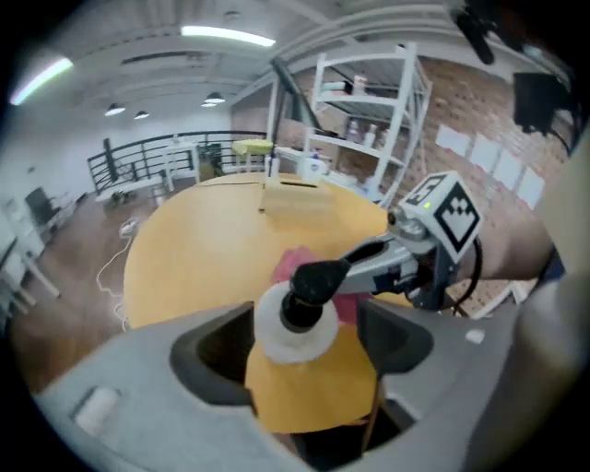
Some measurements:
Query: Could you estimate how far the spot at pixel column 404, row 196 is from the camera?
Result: approx. 1.25 metres
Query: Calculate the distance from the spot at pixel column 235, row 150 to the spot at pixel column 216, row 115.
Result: approx. 3.22 metres
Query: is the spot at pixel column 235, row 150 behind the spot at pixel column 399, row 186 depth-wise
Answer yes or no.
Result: yes
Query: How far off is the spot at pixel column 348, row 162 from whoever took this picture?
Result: approx. 1.69 metres
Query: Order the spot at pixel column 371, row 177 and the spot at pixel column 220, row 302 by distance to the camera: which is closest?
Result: the spot at pixel column 220, row 302
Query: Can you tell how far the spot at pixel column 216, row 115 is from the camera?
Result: approx. 3.46 metres
